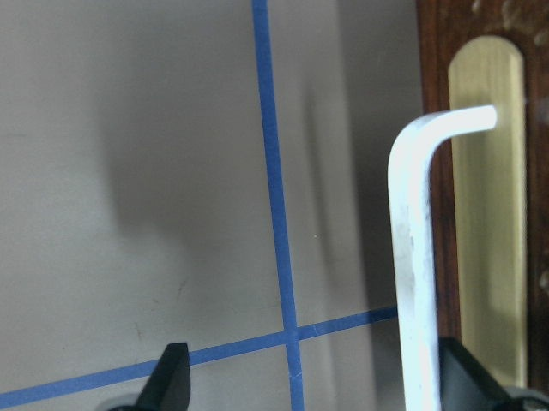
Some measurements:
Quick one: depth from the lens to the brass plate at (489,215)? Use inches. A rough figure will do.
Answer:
around 6 in
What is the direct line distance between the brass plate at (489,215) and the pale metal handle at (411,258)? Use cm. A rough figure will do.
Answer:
around 4 cm
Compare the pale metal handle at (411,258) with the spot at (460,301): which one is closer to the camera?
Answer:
the pale metal handle at (411,258)
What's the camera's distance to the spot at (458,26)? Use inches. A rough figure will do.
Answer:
around 6 in
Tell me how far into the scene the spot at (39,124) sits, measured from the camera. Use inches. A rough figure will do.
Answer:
around 9 in
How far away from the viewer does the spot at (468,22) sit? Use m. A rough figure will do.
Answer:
around 0.15 m
